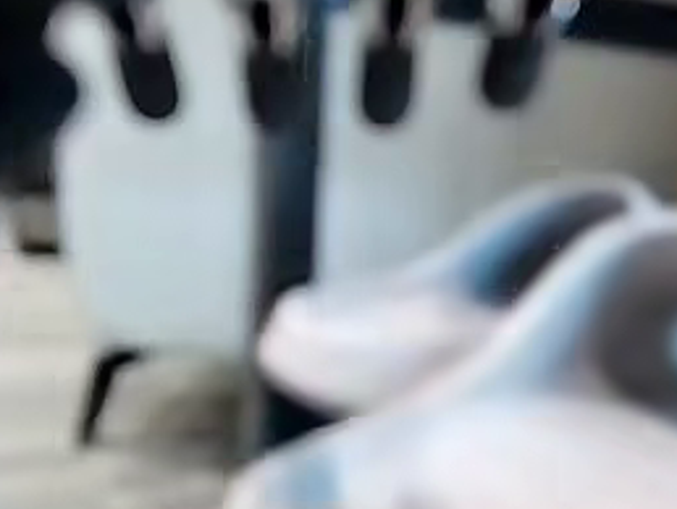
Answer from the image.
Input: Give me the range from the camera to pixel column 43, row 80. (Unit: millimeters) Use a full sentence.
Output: Relative to the camera, pixel column 43, row 80 sits at a depth of 66 millimeters.
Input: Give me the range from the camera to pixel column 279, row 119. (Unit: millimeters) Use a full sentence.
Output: Relative to the camera, pixel column 279, row 119 sits at a depth of 167 millimeters.
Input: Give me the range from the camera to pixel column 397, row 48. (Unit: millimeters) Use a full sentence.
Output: Relative to the camera, pixel column 397, row 48 sits at a depth of 161 millimeters.
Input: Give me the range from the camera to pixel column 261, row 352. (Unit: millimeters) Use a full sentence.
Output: Relative to the camera, pixel column 261, row 352 sits at a depth of 385 millimeters.
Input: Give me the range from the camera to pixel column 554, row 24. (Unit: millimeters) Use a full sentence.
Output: Relative to the camera, pixel column 554, row 24 sits at a depth of 151 millimeters.
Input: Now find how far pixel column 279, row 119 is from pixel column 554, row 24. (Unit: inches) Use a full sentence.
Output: Measured in 3D, the distance from pixel column 554, row 24 to pixel column 279, row 119 is 2.2 inches.
